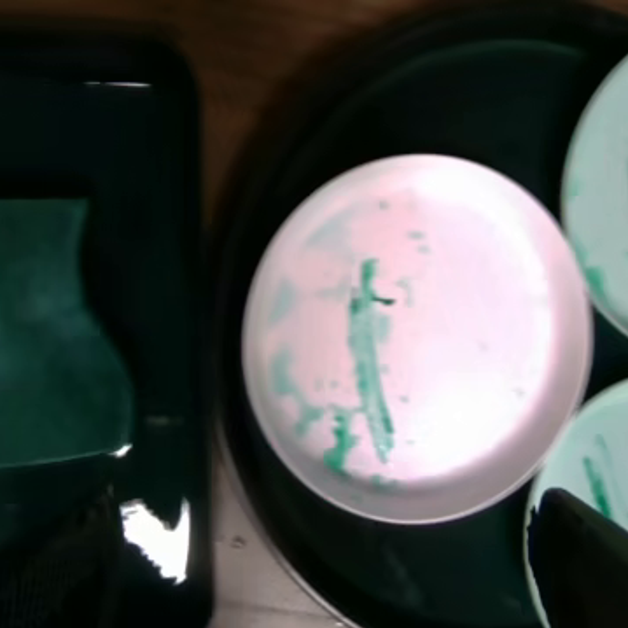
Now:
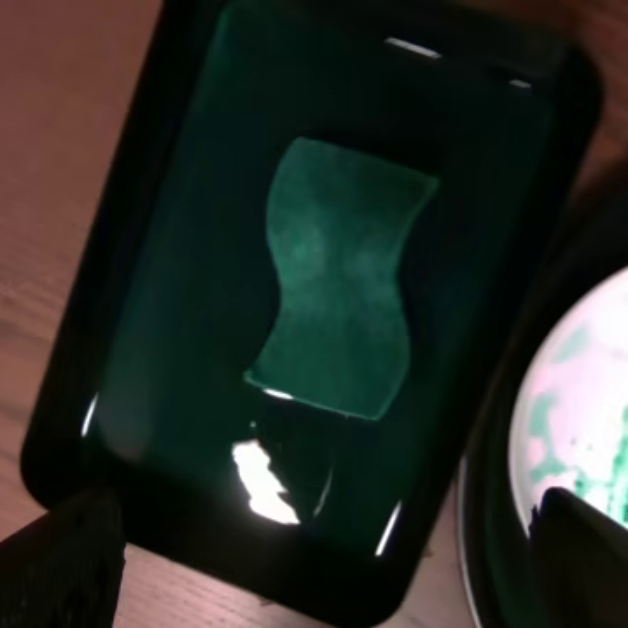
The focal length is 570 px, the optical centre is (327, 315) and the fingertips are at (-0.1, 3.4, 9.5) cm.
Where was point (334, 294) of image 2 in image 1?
[23, 346]
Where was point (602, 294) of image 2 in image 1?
[280, 249]
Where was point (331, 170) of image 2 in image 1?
out of view
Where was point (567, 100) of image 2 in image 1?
[176, 87]
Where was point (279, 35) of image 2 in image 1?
out of view
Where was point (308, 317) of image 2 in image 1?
[7, 379]
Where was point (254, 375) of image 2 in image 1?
out of view
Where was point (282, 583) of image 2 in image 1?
out of view
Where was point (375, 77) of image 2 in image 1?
out of view
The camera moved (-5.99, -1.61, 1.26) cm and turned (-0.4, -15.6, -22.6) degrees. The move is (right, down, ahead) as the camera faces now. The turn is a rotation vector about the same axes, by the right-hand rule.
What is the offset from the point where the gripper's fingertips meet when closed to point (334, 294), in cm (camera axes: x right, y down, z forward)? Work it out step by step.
Match in image 1: (23, 346)
Lens distortion: small
With the camera's turn undone = (23, 346) rotated by (0.4, 15.6, 22.6) degrees = (208, 260)
Shift in x = 208 - 334 = -126 px
Pixels from centre = 208 - 327 = -119 px
Depth = (focal length · move right - pixels from centre · move ahead) / shift = (570 · (-5.99) - (-119) · 1.26) / (-126) = (-3414.3 - (-149.94)) / (-126) = -3264.36 / (-126) = 25.9 cm
Right of the camera = (x - centre x) · depth / focal length = (334 - 327) · 25.9 / 570 = 0.3 cm
Down from the camera = (y - centre y) · depth / focal length = (294 - 315) · 25.9 / 570 = -1.0 cm
From the fingertips = (right, down, depth) - fingertips = (0.3, -1.0, 25.9) - (-0.1, 3.4, 9.5) = (0.4, -4.4, 16.4) cm
Between the fingers? no
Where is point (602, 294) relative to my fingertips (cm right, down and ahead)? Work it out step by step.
Match in image 1: (280, 249)
Lens distortion: small
With the camera's turn undone = (280, 249) rotated by (0.4, 15.6, 22.6) degrees = (463, 261)
Shift in x = 463 - 602 = -139 px
Pixels from centre = 463 - 327 = 136 px
Depth = (focal length · move right - pixels from centre · move ahead) / shift = (570 · (-5.99) - 136 · 1.26) / (-139) = (-3414.3 - 171.36) / (-139) = -3585.66 / (-139) = 25.8 cm
Right of the camera = (x - centre x) · depth / focal length = (602 - 327) · 25.8 / 570 = 12.4 cm
Down from the camera = (y - centre y) · depth / focal length = (294 - 315) · 25.8 / 570 = -1.0 cm
From the fingertips = (right, down, depth) - fingertips = (12.4, -1.0, 25.8) - (-0.1, 3.4, 9.5) = (12.5, -4.4, 16.3) cm
Between the fingers? no
